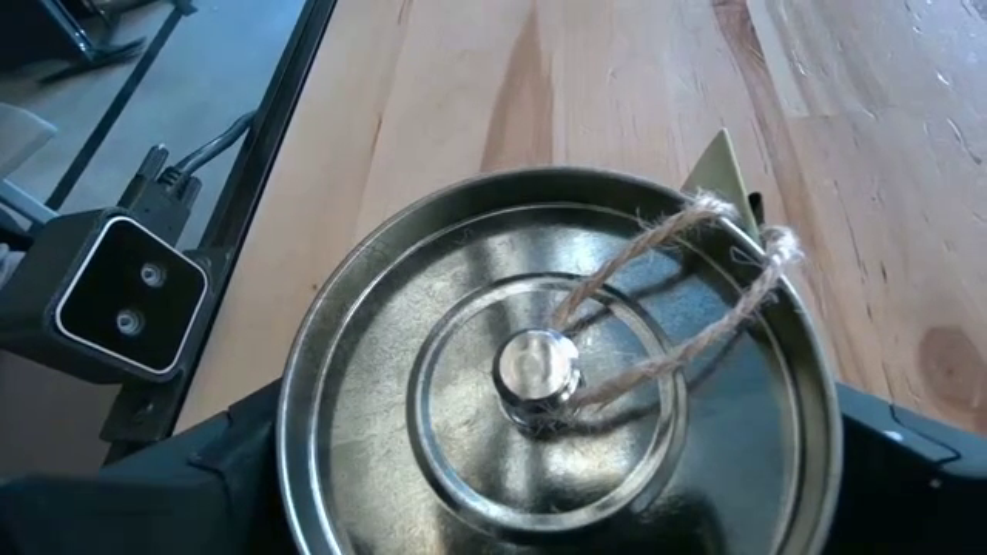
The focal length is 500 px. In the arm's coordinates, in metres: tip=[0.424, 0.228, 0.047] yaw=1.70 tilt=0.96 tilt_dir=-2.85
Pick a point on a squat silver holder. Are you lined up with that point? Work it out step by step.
Squat silver holder: pixel (538, 370)
Where the gripper would land if lowered straight down: (551, 362)
Gap right in the picture ≈ 0.002 m
Gap up in the picture ≈ -0.016 m
Picture right, in the arm's axes = (cos(yaw), sin(yaw)) = (cos(1.70), sin(1.70)) = (-0.129, 0.992)
Picture up, in the arm's axes = (-sin(yaw), cos(yaw)) = (-0.992, -0.129)
Move = gap right · picture right + gap up · picture up = 0.002 · (-0.129, 0.992) + (-0.016) · (-0.992, -0.129) = (0.016, 0.004) m
Target = tip + move = (0.424, 0.228) + (0.016, 0.004) = (0.440, 0.232) m
Distance to move = √(0.016² + 0.004²) = 0.016 m
Lined up (within 0.02 m)? 0.016 < 0.02, so yes
